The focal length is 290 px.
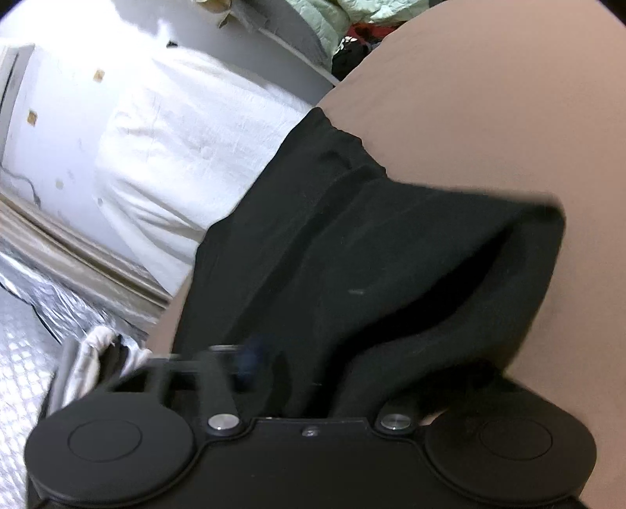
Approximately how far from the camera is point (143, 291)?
1290mm

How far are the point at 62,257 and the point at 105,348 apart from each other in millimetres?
893

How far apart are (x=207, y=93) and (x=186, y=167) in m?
0.24

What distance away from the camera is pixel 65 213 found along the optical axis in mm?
1160

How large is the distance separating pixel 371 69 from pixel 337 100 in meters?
0.08

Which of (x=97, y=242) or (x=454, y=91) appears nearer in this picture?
(x=454, y=91)

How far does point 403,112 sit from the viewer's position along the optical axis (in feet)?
0.76

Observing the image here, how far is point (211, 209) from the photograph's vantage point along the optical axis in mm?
810

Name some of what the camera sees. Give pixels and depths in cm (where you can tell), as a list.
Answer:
- white cloth (176, 129): 74.0 cm
- table (489, 98)

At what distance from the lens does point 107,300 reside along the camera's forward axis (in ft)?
3.68

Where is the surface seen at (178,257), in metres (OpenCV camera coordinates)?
(-0.472, -0.060, 0.979)

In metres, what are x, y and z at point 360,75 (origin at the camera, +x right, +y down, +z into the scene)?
(0.090, -0.343, 0.412)

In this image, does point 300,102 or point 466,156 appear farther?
point 300,102

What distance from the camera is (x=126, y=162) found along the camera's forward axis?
2.548ft

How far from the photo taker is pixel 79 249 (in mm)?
1132

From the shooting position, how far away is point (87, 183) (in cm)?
108.5

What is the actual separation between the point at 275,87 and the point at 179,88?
302mm
